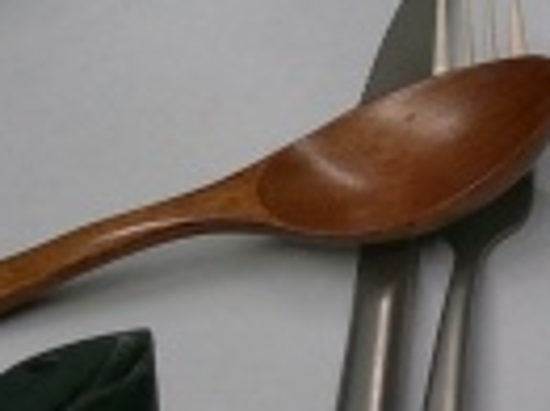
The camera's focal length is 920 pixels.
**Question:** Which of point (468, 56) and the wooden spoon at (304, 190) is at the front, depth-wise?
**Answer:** The wooden spoon at (304, 190)

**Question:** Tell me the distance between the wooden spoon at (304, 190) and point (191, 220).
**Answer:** Approx. 2.4 centimeters

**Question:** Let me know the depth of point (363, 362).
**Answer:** Approx. 16.5 centimeters

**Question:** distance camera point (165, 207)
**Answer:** Approx. 19.6 centimeters

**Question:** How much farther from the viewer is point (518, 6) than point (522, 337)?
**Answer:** Approx. 7.6 centimeters

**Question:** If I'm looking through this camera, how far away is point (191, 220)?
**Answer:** Approx. 19.1 centimeters

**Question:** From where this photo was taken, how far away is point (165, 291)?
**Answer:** Approx. 20.1 centimeters

